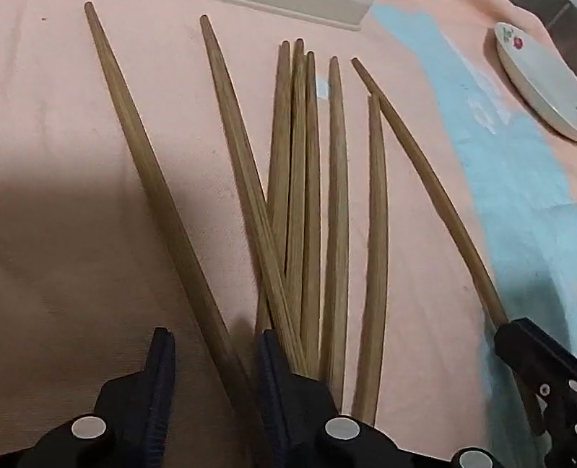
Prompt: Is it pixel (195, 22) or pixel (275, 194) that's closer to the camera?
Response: pixel (275, 194)

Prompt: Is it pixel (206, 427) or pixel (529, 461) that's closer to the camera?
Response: pixel (206, 427)

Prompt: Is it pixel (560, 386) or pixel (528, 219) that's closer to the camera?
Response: pixel (560, 386)

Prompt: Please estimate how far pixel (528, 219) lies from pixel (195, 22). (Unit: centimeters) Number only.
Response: 25

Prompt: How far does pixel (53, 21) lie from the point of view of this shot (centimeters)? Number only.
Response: 17

